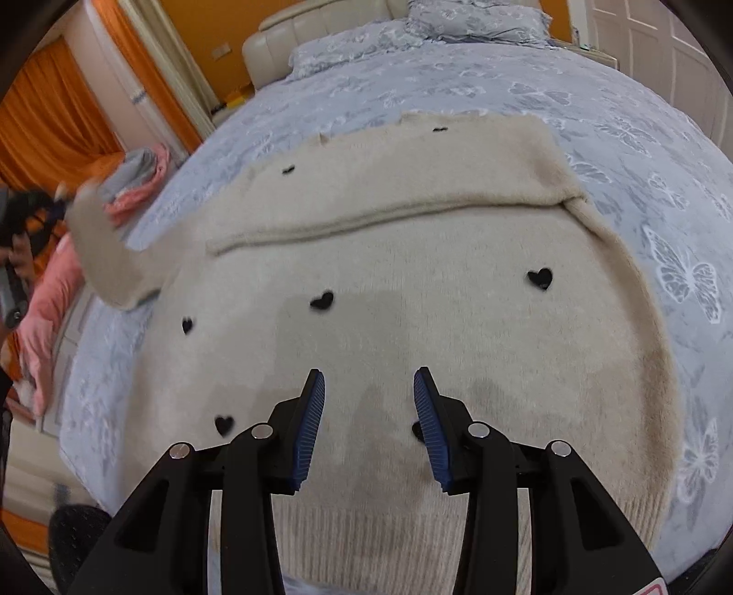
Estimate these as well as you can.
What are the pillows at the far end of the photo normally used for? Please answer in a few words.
Supporting the head during sleep.

If I drew a straight line from the ribbed hem located at (x=366, y=539) to the cream knit sweater located at (x=412, y=284), how long would it be? In m, please.
0.187 meters

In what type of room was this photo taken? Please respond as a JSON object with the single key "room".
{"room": "bedroom"}

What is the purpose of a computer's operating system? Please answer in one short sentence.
An operating system manages the computer's hardware and allows other programs to run.

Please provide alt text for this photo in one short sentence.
A cream garment with small black hearts lies spread out in front of a two-fingered gripper.

